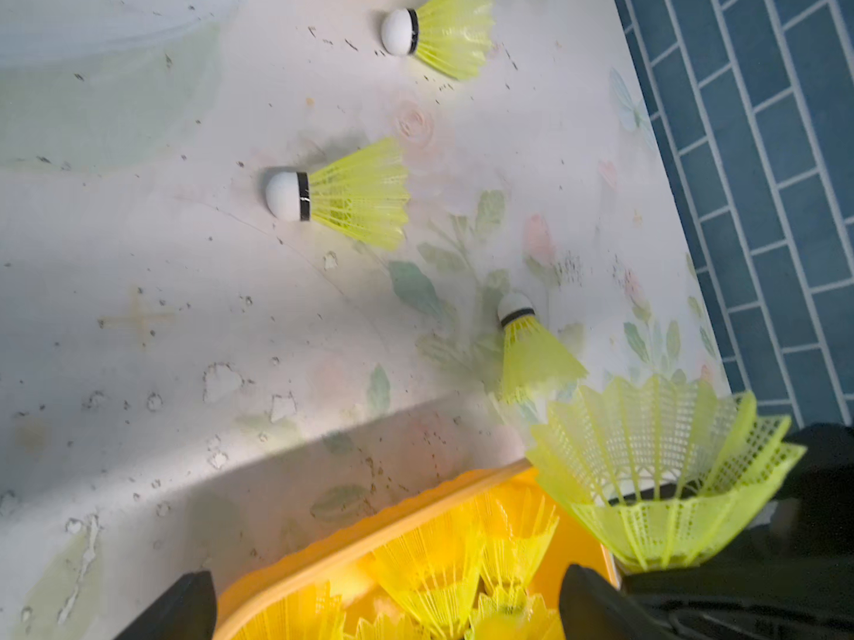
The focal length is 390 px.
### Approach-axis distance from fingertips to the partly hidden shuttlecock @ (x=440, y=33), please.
It's 30 centimetres.

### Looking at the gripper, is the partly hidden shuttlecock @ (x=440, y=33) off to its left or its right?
Right, as far as I can tell.

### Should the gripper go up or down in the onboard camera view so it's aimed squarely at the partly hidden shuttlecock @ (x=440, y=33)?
Up.

